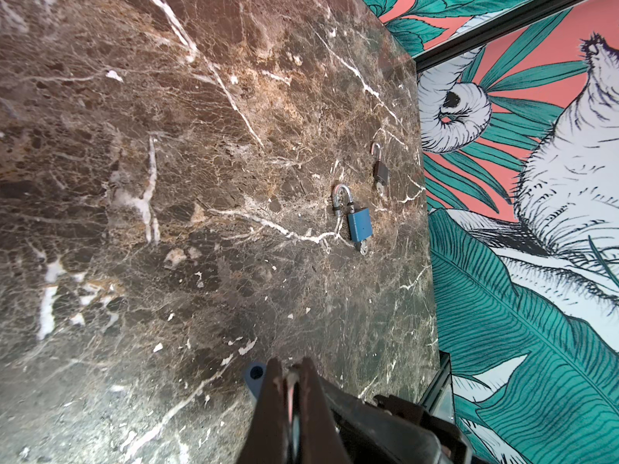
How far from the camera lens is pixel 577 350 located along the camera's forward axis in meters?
0.57

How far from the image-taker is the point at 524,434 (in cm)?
63.7

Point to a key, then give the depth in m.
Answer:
[363, 250], 0.394 m

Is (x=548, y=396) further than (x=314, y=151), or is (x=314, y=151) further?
(x=548, y=396)

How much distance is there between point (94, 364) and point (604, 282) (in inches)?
31.19

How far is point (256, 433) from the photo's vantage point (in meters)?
0.06

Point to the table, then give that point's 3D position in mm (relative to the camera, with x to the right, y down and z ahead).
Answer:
[133, 201], at (-121, -20, 171)

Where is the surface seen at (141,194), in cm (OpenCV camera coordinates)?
(-11.7, -2.5, 17.5)

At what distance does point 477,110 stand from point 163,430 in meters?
0.80

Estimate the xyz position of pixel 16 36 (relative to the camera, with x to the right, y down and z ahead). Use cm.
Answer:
(-16.0, -9.9, 13.0)

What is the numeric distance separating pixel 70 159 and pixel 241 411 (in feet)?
0.72

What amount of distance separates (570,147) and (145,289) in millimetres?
766

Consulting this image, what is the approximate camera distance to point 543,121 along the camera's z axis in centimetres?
57.3

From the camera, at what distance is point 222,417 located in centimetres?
21.6

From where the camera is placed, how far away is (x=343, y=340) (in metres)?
0.36

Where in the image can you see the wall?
(534, 281)

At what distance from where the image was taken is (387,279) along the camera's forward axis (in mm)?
467

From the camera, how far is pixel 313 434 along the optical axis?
2.50 inches

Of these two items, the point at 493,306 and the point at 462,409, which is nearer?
the point at 493,306

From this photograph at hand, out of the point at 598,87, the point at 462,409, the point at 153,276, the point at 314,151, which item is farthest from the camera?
the point at 462,409
